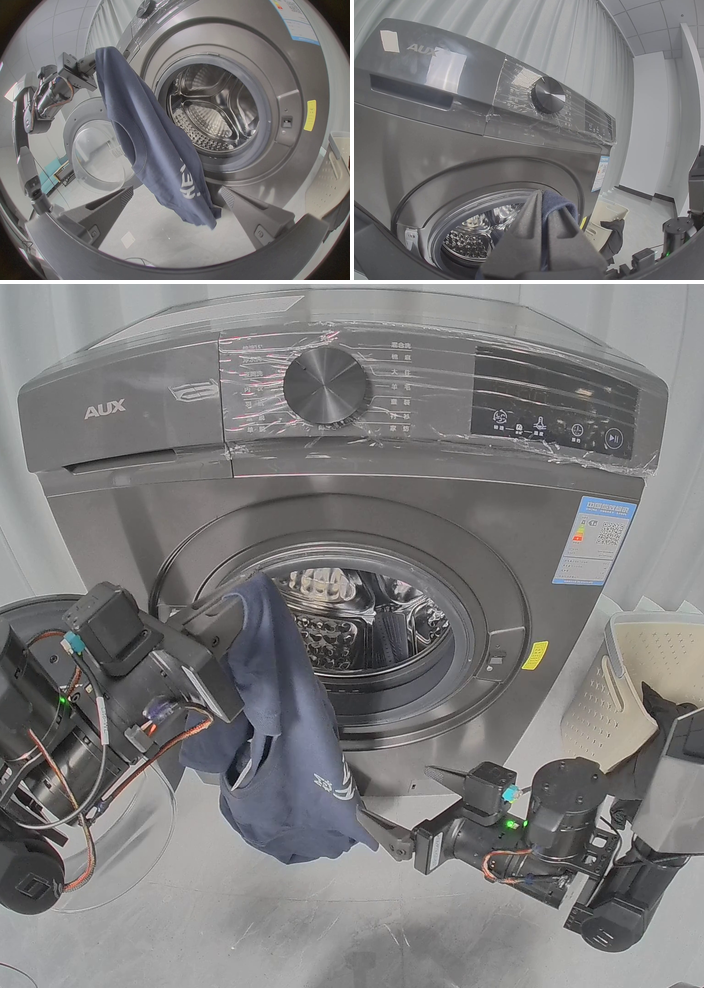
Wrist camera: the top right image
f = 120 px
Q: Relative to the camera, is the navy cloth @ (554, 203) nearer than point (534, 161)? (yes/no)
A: Yes.
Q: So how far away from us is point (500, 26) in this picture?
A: About 0.568 m.
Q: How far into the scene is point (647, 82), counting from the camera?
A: About 1.642 m.
